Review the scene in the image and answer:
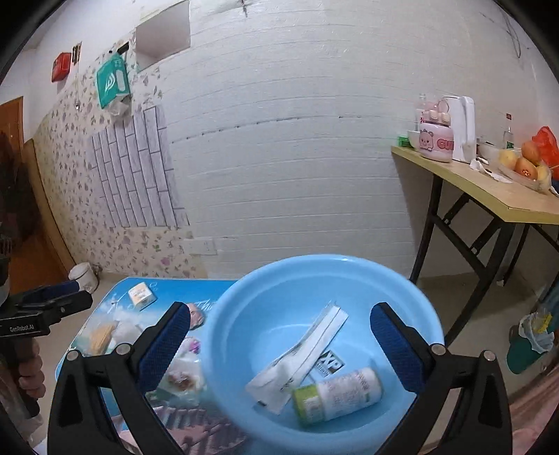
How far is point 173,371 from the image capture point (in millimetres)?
239

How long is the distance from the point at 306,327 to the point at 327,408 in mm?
149

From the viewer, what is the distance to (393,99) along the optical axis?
0.57m

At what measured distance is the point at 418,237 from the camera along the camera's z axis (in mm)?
846

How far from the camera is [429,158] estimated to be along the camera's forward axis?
1.441 ft

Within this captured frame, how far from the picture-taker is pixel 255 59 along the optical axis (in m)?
0.56

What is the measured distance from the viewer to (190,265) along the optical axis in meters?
1.10

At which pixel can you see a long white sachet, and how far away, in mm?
(300, 357), 242 mm

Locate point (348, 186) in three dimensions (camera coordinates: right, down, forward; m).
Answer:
(0.263, -0.207, 0.783)

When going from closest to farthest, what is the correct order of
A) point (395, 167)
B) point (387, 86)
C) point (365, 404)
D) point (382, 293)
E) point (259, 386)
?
1. point (365, 404)
2. point (259, 386)
3. point (382, 293)
4. point (387, 86)
5. point (395, 167)

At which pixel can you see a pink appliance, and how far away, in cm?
[434,141], 40.2 cm

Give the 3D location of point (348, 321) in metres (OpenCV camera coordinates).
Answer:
(0.101, 0.119, 0.288)

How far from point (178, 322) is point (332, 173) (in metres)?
0.78

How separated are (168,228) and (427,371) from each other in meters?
1.13

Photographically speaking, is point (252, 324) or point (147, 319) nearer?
point (252, 324)

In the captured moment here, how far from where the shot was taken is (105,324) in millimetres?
306

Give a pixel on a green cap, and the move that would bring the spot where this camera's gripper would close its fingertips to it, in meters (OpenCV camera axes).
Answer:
(309, 405), offset (0.027, 0.124, 0.033)

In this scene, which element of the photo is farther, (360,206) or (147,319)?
(360,206)

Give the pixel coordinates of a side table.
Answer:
[489, 188]

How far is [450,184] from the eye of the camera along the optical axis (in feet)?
2.19

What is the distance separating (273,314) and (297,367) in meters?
0.09
